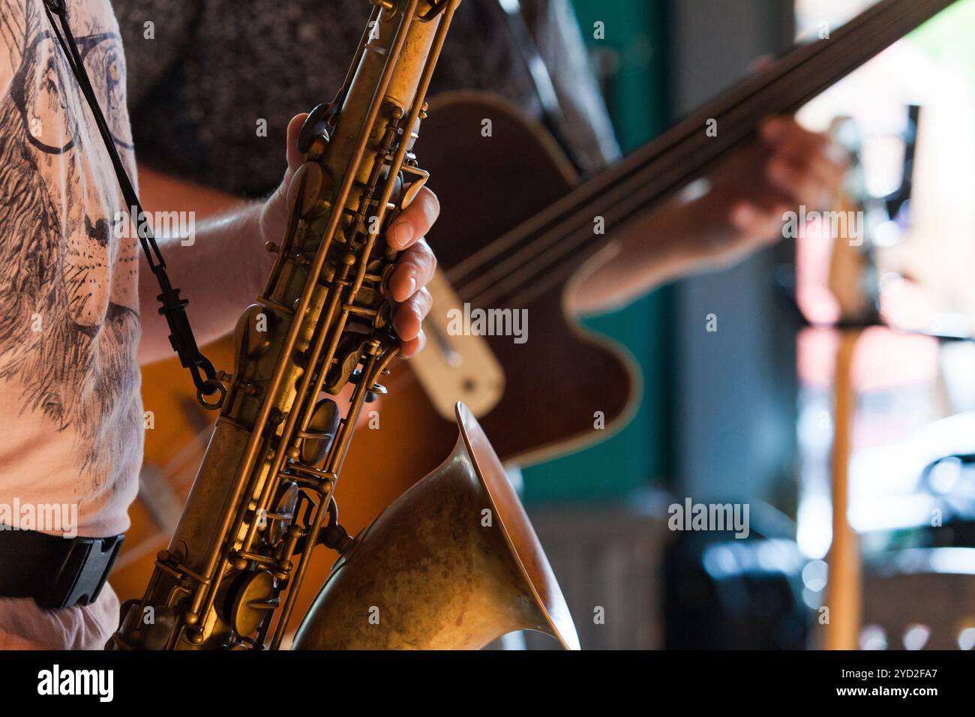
**Question:** What does the belt buckle measure lengthwise? Give it in cm. Use a full sentence.
**Answer:** The overall length of the belt buckle works out to 5.3 centimetres.

**Question:** Give the 3D distance separating the saxophone bell at <442, 567> and the belt buckle at <83, 571>. Give it in cm. Use a full sentence.
**Answer:** As the crow flies, the saxophone bell at <442, 567> to the belt buckle at <83, 571> is 19.2 centimetres.

**Question:** How much distance separates the camera from the belt buckle? Give it in cm. Use a full sentence.
**Answer:** The belt buckle lies at roughly 80.1 centimetres from the camera.

